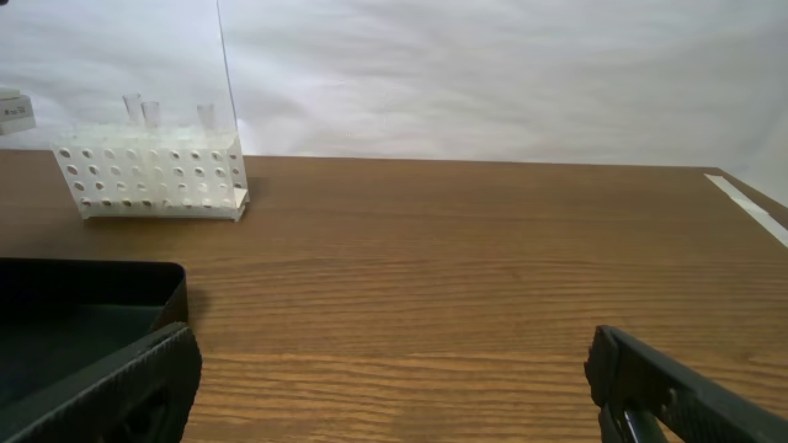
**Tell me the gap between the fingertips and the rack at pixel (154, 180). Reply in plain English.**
The Euclidean distance from the gripper fingertips to the rack at pixel (154, 180) is 43.8 centimetres.

